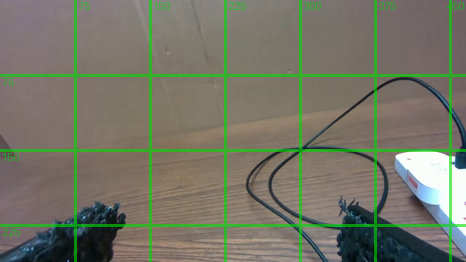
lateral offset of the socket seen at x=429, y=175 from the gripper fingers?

right 8.7in

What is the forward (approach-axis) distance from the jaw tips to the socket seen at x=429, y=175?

about 5.8in

